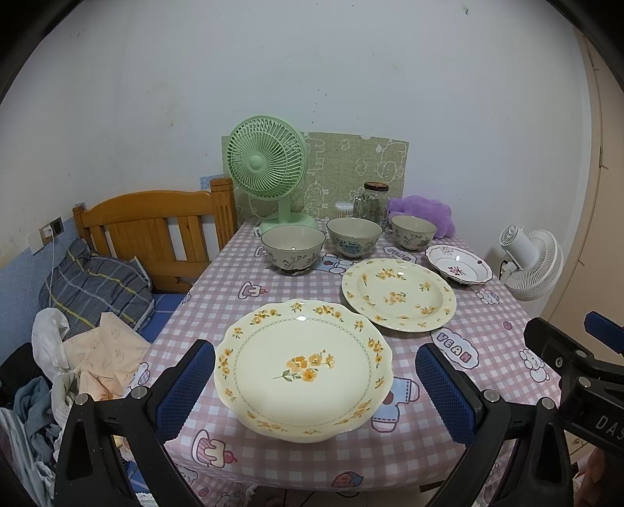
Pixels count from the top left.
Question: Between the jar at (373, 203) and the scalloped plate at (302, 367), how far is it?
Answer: 50.4cm

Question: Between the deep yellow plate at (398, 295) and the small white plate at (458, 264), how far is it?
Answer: 23.9cm

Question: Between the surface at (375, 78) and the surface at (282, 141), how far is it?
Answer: 39.5cm

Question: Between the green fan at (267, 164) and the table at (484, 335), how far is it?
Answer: 55.3cm

